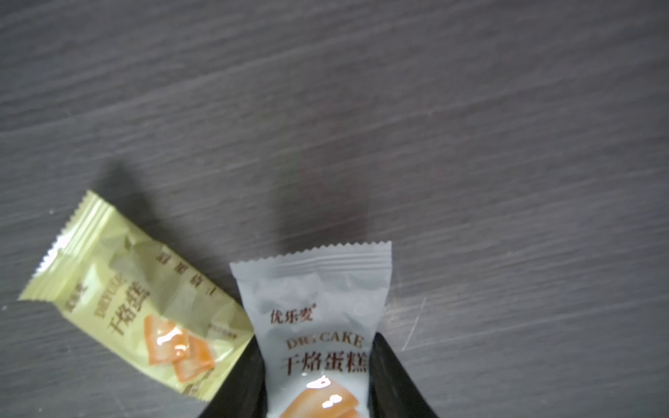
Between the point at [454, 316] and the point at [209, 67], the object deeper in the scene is the point at [454, 316].
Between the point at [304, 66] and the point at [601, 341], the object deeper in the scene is the point at [601, 341].
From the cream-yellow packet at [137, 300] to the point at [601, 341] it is 20.7 centimeters.
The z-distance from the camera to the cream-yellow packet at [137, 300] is 9.2 centimeters.
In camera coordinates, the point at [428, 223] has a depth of 9.9 centimeters.
